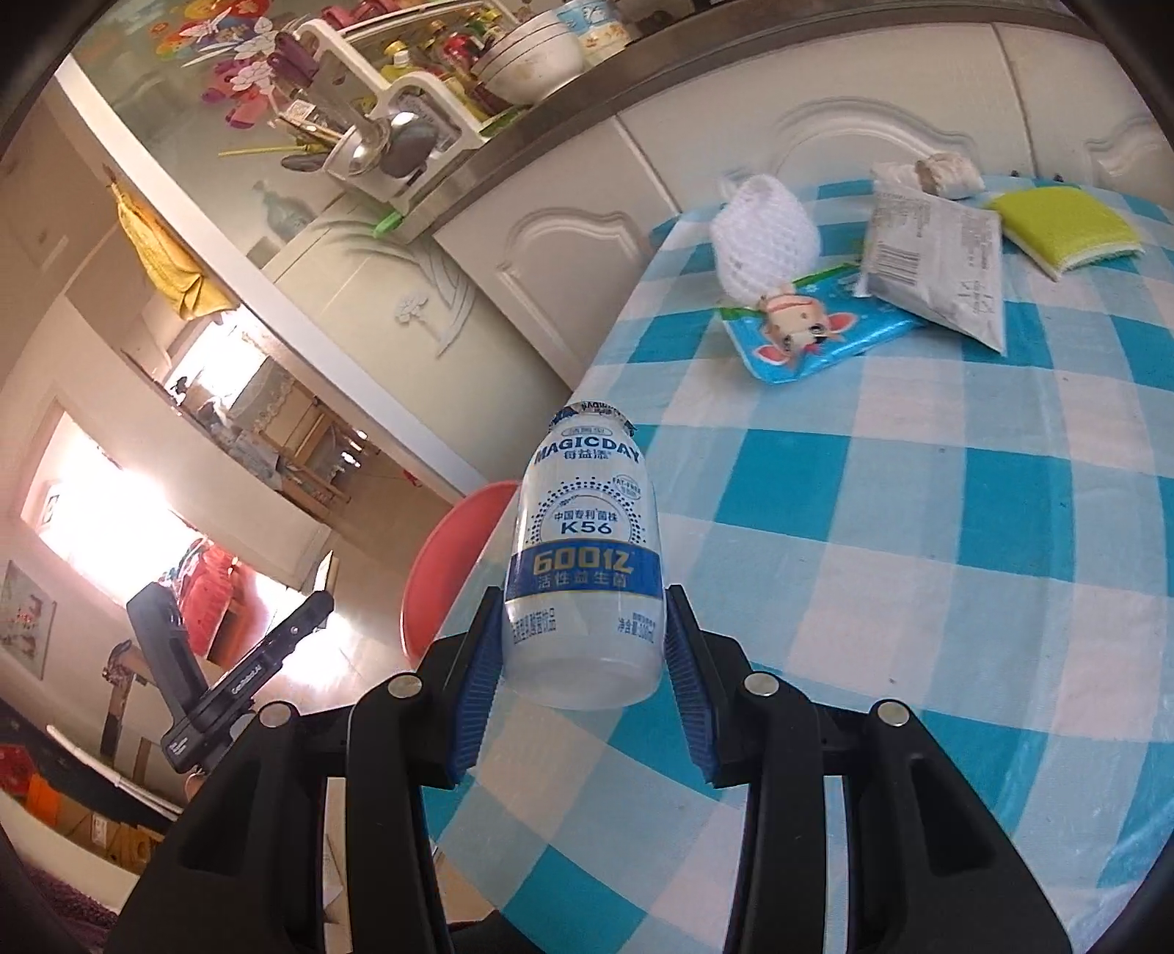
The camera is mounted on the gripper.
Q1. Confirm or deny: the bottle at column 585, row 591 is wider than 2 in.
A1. No

